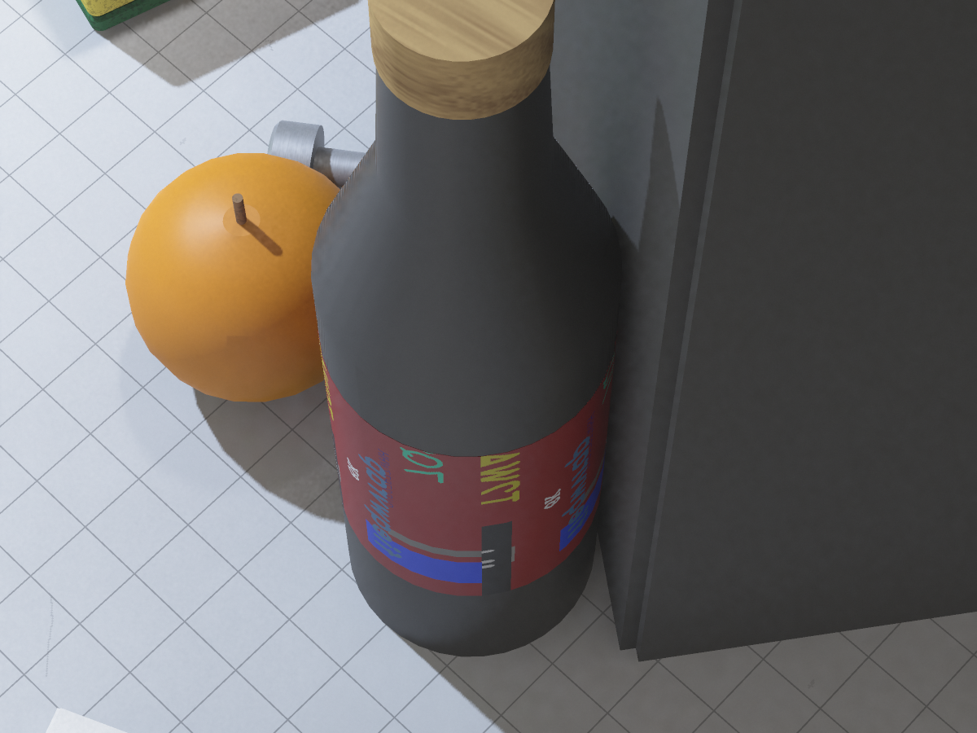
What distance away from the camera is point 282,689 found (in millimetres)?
580

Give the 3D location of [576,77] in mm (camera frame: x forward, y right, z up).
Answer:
(513, 18, 60)

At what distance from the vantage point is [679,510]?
50.2cm

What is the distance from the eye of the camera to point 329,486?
0.603 m

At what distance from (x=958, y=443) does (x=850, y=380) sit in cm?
4.6

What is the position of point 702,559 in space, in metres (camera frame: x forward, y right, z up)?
(0.530, 0.046, -0.042)

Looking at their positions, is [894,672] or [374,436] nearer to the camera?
[374,436]

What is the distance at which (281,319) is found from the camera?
57.1 centimetres

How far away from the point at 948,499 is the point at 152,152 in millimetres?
239

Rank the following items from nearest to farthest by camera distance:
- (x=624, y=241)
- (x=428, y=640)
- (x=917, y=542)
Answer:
1. (x=624, y=241)
2. (x=917, y=542)
3. (x=428, y=640)

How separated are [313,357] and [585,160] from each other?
0.324ft

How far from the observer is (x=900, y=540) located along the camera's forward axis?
538mm

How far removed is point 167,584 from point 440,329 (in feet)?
0.560

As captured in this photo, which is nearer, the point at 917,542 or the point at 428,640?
the point at 917,542

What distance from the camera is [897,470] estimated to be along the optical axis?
1.645ft

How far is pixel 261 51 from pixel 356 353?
21.8 cm

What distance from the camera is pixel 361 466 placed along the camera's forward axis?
50.8 cm

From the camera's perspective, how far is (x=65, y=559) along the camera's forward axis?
0.595m

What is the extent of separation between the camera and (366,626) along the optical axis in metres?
0.587

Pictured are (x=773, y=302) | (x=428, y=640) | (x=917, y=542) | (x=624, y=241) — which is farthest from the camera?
(x=428, y=640)

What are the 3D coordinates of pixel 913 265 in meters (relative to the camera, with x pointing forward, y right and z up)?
(0.421, 0.073, 0.017)

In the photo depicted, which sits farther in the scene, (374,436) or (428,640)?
(428,640)
